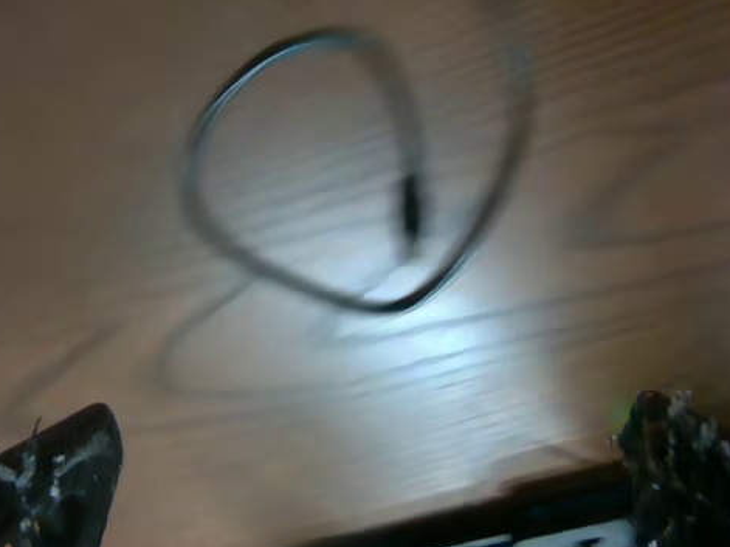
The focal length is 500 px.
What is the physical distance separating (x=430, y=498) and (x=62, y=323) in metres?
0.240

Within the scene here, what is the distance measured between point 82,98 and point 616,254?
25.5 cm

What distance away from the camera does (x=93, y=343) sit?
26.7cm

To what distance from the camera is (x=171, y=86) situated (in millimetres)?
211

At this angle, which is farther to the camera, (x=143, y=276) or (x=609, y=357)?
(x=609, y=357)

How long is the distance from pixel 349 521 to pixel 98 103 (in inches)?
11.20

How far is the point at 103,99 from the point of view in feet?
0.698

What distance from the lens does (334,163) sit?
0.226 m

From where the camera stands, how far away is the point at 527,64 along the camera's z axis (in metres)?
0.208

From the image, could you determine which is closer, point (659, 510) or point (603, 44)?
point (659, 510)

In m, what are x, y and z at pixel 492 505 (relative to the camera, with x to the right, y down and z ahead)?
(0.082, 0.150, 0.325)

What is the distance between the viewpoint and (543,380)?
0.919 feet

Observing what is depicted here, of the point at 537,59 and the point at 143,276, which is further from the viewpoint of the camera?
the point at 143,276

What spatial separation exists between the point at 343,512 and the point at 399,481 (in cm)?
4.5

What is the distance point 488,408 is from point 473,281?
83 millimetres

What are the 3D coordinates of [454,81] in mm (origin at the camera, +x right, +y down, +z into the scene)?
(38, -81, 211)

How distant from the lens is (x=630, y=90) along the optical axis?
0.213 meters

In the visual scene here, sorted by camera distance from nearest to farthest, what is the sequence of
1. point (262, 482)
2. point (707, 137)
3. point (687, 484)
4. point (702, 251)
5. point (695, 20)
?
1. point (687, 484)
2. point (695, 20)
3. point (707, 137)
4. point (702, 251)
5. point (262, 482)

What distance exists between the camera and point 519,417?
29.2 cm

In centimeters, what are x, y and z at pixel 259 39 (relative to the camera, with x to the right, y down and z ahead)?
(-4.3, -9.5, 20.3)

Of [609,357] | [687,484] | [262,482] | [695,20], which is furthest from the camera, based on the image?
[262,482]

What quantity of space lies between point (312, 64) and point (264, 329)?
133 millimetres

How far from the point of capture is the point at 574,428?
29.6 centimetres
